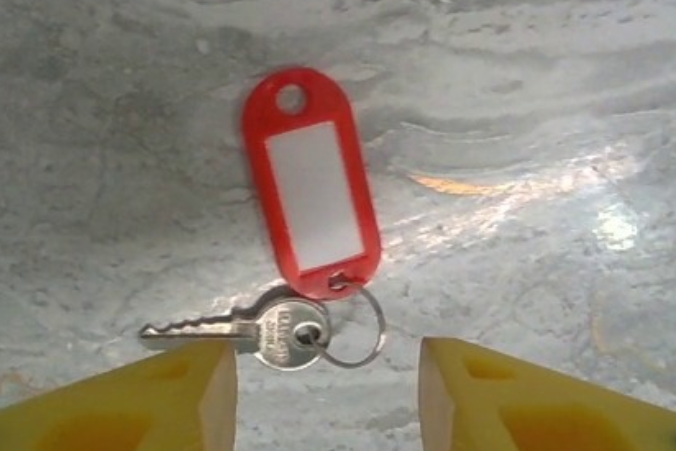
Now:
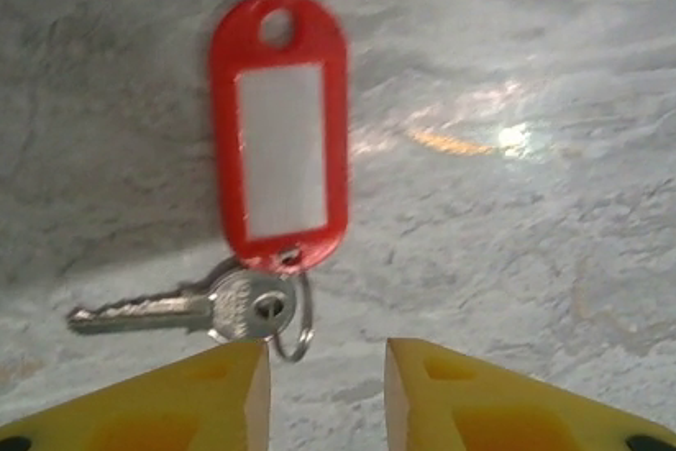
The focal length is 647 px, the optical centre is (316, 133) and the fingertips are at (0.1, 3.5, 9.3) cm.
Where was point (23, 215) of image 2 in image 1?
[96, 252]
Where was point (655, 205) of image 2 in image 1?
[660, 238]
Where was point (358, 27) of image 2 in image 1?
[357, 89]
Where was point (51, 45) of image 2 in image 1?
[116, 115]
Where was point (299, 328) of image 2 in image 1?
[332, 355]
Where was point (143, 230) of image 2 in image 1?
[191, 264]
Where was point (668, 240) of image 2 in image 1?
out of view
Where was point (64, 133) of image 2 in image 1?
[127, 184]
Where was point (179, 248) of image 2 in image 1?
[221, 280]
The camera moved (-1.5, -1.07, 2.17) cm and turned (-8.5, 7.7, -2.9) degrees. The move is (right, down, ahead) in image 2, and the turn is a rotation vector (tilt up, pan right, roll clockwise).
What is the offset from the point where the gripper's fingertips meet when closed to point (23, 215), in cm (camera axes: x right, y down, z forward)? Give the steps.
In image 1: (96, 252)
Lens distortion: small
With the camera's turn undone = (96, 252) rotated by (8.5, -7.7, 2.9) degrees = (-6, 145)
Disparity in y = 145 - 215 = -70 px
Pixels from centre = 145 - 133 = 12 px
Depth = (focal length · move down - pixels from centre · move ahead) / disparity = (647 · (-1.07) - 12 · 2.17) / (-70) = (-692.29 - 26.04) / (-70) = -718.33 / (-70) = 10.3 cm
Right of the camera = (x - centre x) · depth / focal length = (23 - 316) · 10.3 / 647 = -4.7 cm
Down from the camera = (y - centre y) · depth / focal length = (215 - 133) · 10.3 / 647 = 1.3 cm
From the fingertips = (right, down, depth) - fingertips = (-4.7, 1.3, 10.3) - (0.1, 3.5, 9.3) = (-4.8, -2.2, 1.0) cm
If I closed now, would that point be between the fingertips? no
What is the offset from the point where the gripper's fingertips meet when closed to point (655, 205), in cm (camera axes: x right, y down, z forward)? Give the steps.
In image 1: (660, 238)
Lens distortion: small
With the camera's turn undone = (660, 238) rotated by (8.5, -7.7, 2.9) degrees = (548, 152)
Disparity in x = 548 - 655 = -107 px
Pixels from centre = 548 - 316 = 232 px
Depth = (focal length · move right - pixels from centre · move ahead) / disparity = (647 · (-1.5) - 232 · 2.17) / (-107) = (-970.5 - 503.44) / (-107) = -1473.94 / (-107) = 13.8 cm
Right of the camera = (x - centre x) · depth / focal length = (655 - 316) · 13.8 / 647 = 7.2 cm
Down from the camera = (y - centre y) · depth / focal length = (205 - 133) · 13.8 / 647 = 1.5 cm
From the fingertips = (right, down, depth) - fingertips = (7.2, 1.5, 13.8) - (0.1, 3.5, 9.3) = (7.1, -2.0, 4.5) cm
If I closed now, would that point be between the fingertips? no
